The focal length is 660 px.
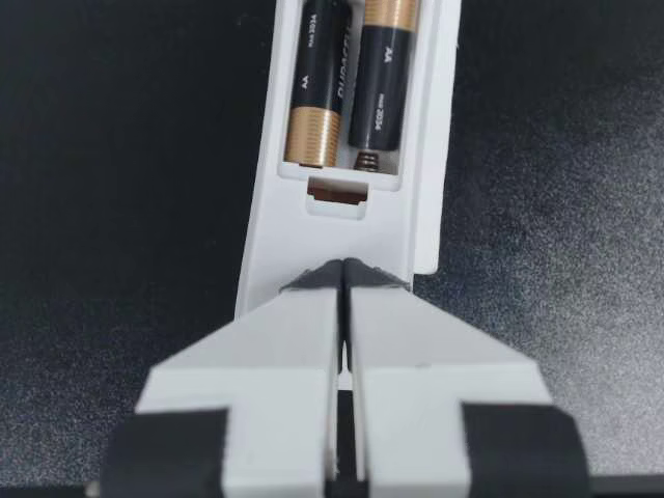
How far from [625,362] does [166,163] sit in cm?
14.3

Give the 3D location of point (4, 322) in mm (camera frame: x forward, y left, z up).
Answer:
(185, 97, -22)

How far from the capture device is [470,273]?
18.9 centimetres

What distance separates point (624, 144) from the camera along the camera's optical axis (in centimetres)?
19.4

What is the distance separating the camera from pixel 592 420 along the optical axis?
188 millimetres

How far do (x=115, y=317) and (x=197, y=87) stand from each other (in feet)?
0.229

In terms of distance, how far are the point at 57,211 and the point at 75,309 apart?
1.12 inches

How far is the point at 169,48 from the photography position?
191mm

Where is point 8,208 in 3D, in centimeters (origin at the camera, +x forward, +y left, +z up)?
(18.8, 9.8, 1.1)

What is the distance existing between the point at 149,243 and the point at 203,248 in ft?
0.050

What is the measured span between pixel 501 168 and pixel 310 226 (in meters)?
0.061

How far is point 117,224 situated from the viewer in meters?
0.187

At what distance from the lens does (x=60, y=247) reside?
18.7 cm

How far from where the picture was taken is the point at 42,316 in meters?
0.185

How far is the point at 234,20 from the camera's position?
19.2cm

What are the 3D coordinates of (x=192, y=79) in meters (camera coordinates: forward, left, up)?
(0.191, 0.046, 0.048)

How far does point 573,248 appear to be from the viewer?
7.53 inches

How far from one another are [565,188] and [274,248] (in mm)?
87
